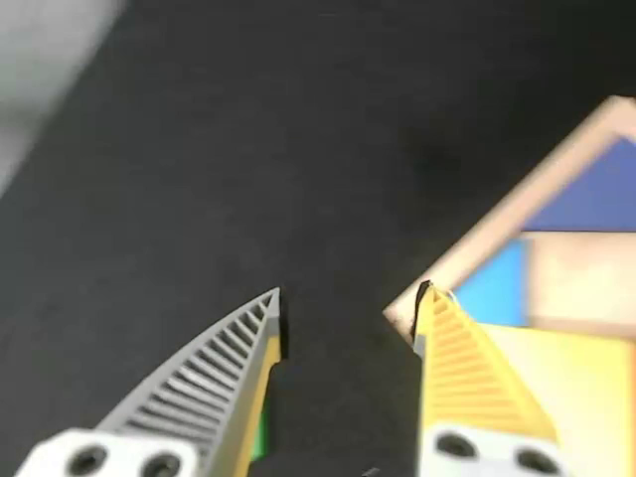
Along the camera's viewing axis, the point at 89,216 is 304 mm out.
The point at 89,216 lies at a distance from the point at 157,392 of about 249 mm.
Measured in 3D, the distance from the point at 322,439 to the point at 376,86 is 168 mm.
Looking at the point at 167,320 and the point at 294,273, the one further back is the point at 167,320.
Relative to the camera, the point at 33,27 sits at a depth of 347 mm.
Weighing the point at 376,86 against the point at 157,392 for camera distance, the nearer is the point at 157,392.
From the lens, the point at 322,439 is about 213 mm away.
